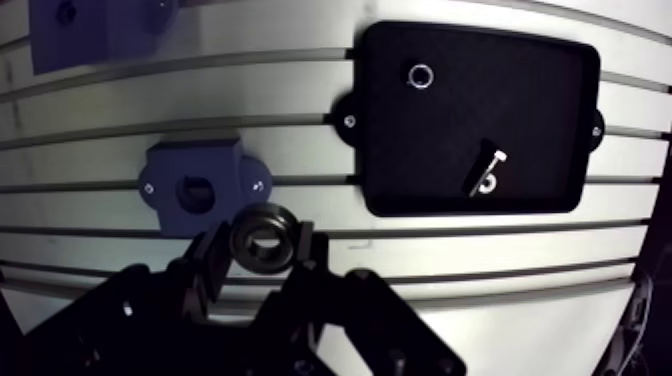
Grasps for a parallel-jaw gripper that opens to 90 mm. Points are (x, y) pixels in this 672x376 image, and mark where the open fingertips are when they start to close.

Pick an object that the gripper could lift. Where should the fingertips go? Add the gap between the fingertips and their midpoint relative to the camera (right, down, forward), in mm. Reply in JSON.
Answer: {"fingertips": [[468, 152], [504, 175]], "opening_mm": 39, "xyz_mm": [125, -28, 290]}

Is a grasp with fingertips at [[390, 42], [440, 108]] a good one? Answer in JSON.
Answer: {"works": true}

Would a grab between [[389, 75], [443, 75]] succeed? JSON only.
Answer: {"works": true}

